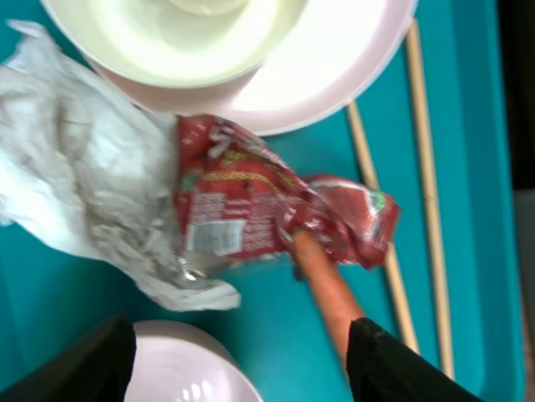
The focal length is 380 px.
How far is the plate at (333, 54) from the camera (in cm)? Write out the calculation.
True size: about 13.8 cm
Edges: (146, 109), (407, 27)
Apparent size = sqrt((407 - 146)^2 + (109 - 27)^2) = 274 px
Distance from the camera = focal length * true size / apparent size = 380 * 13.8 / 274 = 19.1 cm
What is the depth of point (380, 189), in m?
0.219
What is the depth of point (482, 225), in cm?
22.4
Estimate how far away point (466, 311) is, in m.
0.233
